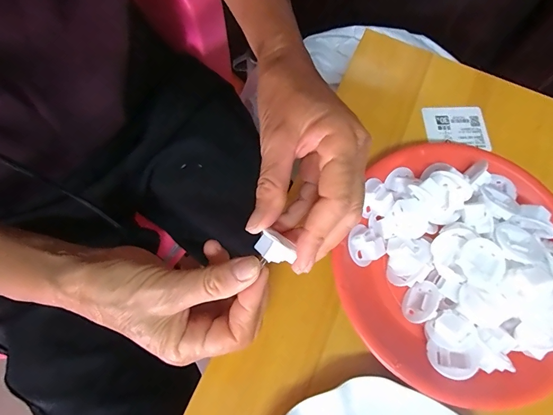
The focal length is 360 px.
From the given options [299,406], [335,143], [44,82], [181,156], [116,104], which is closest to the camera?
[335,143]

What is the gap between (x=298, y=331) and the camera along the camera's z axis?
0.275 meters

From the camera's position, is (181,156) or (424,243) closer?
(424,243)

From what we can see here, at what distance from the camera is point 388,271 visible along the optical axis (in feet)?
0.918

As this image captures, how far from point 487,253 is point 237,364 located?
19.9 cm

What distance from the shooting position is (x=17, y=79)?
0.836ft

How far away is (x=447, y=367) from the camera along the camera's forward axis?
0.242 meters

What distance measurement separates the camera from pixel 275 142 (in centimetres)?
21.6

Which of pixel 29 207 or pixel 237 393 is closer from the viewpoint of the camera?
pixel 237 393

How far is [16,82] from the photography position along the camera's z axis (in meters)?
0.256

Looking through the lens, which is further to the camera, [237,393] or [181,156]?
[181,156]

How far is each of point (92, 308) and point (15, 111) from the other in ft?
0.542

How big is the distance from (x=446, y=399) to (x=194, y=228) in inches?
11.03

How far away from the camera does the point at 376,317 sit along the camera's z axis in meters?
0.264

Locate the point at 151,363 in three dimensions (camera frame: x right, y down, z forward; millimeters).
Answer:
(-130, 164, 372)

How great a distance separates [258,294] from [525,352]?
7.96 inches

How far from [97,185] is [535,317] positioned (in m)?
0.400

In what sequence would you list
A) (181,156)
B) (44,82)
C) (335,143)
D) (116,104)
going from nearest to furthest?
1. (335,143)
2. (44,82)
3. (116,104)
4. (181,156)

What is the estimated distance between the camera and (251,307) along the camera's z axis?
21.6cm

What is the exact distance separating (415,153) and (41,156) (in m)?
0.316

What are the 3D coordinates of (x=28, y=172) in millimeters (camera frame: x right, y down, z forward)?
(-193, -27, 277)

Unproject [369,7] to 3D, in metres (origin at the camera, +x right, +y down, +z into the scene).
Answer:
(0.163, -0.352, 0.625)

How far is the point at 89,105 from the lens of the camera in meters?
0.317
